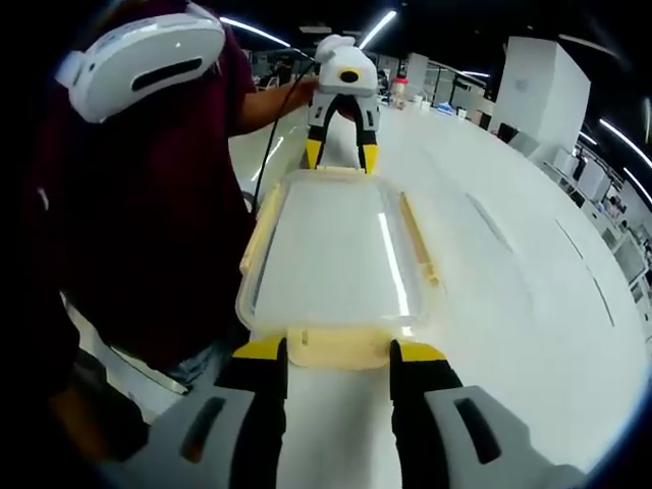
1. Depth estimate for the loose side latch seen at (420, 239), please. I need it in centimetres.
About 19.4 cm from the camera.
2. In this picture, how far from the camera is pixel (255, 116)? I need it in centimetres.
Roughly 32.6 cm.
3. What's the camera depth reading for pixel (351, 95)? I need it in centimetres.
Close to 25.2 cm.
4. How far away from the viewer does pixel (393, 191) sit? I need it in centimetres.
Depth: 25.9 cm.
